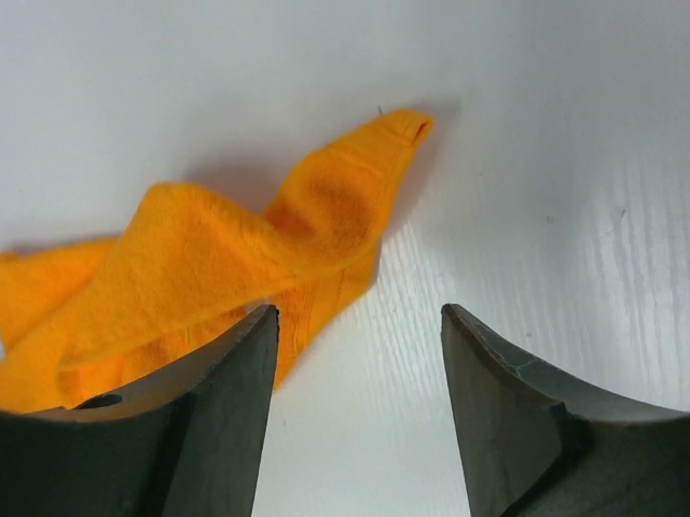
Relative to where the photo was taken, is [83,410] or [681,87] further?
[681,87]

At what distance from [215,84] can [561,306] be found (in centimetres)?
19.4

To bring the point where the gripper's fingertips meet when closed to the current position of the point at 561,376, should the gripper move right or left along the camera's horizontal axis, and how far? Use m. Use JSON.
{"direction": "right", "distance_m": 0.037}

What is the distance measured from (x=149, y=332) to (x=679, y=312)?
22.8 cm

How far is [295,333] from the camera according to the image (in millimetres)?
233

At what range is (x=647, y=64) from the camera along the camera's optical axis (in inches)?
6.31

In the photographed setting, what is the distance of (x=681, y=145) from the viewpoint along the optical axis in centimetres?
16.1

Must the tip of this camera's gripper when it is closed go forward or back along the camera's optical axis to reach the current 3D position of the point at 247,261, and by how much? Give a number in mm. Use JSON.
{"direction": "forward", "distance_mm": 58}

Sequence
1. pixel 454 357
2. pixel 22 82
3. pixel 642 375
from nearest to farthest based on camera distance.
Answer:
pixel 454 357 < pixel 642 375 < pixel 22 82

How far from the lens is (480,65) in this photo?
0.601 feet

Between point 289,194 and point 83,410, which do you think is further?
point 289,194

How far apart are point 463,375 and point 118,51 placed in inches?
9.91

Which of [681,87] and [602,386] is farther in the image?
[602,386]

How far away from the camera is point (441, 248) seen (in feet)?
0.67

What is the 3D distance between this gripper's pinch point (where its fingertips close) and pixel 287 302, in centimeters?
8.1

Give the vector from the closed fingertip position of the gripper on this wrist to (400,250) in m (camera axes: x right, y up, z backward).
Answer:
(0.021, 0.021, -0.064)

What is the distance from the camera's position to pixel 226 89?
23.4cm

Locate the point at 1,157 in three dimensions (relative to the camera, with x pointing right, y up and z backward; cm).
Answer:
(-22.7, 6.7, -31.6)

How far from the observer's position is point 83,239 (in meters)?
0.30

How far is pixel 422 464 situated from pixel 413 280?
9.6 cm

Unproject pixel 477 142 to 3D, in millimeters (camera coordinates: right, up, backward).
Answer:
(55, 48, -190)

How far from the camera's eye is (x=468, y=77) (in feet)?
0.61

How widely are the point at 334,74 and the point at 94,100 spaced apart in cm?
15.3

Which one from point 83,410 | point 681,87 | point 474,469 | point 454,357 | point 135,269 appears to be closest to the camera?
point 83,410

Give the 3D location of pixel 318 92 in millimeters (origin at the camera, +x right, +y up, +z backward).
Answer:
(-12, 76, -214)

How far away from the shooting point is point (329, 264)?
0.20 metres

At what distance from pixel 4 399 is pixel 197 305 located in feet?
0.76
